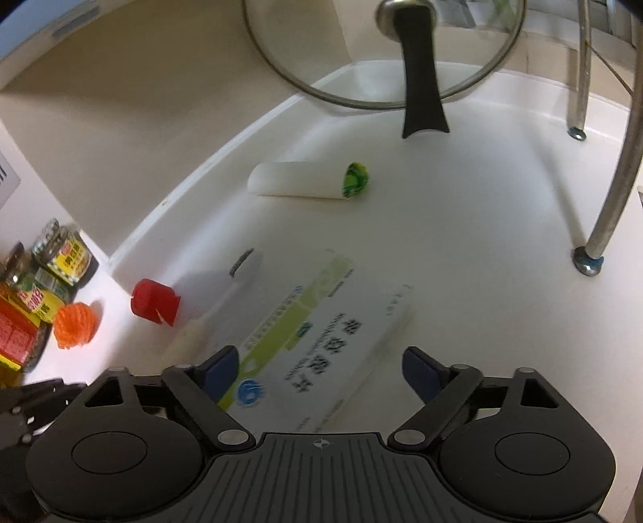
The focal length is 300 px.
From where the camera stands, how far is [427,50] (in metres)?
0.217

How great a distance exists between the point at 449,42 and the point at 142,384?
0.493 meters

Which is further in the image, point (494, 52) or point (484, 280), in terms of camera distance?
point (494, 52)

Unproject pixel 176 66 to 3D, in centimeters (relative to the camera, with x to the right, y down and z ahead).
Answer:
(-14.0, -20.8, 21.4)

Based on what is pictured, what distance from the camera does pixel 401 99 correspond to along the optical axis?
15.00 inches

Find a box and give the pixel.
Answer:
(317, 342)

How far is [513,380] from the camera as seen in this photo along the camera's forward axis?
7.4 cm

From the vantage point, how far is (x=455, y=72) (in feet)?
1.059

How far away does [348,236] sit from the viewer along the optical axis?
0.247 meters

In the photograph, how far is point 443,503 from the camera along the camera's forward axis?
3.7cm

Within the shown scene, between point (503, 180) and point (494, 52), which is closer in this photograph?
point (503, 180)

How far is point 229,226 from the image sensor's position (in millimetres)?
301

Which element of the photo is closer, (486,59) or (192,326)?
(192,326)

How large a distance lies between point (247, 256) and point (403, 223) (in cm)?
13.9

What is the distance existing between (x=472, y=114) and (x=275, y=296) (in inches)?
13.64

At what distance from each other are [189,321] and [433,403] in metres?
0.221

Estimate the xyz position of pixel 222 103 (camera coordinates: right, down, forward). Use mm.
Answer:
(-106, -190, 275)

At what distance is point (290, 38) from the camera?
30.1cm
